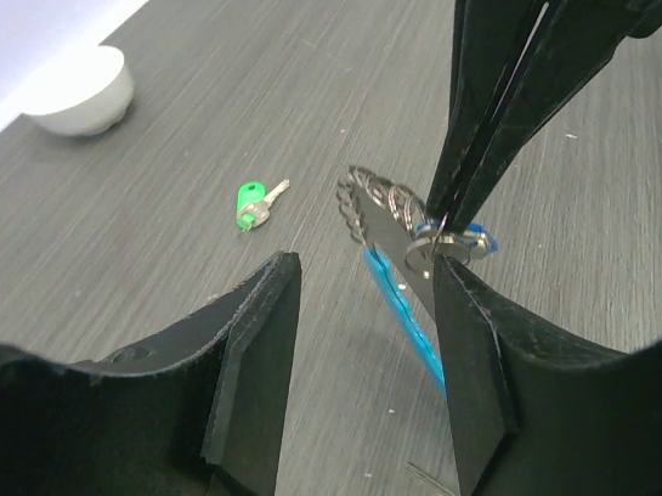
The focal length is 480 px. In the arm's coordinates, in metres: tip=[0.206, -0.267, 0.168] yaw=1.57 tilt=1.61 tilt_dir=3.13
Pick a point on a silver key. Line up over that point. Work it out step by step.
Silver key: pixel (259, 209)
Where the gripper would land: (427, 421)
Gap right in the picture ≈ -0.119 m
Gap up in the picture ≈ 0.166 m
Picture right, in the arm's axes = (cos(yaw), sin(yaw)) = (cos(1.57), sin(1.57)) = (0.001, 1.000)
Picture up, in the arm's axes = (-sin(yaw), cos(yaw)) = (-1.000, 0.001)
Move = gap right × picture right + gap up × picture up = -0.119 × (0.001, 1.000) + 0.166 × (-1.000, 0.001) = (-0.166, -0.119) m
Target = tip + move = (0.206, -0.267) + (-0.166, -0.119) = (0.040, -0.386) m
Distance to move = √((-0.166)² + (-0.119)²) = 0.204 m
Lined up to begin with (within 0.02 m)? 0.204 ≥ 0.02, so no
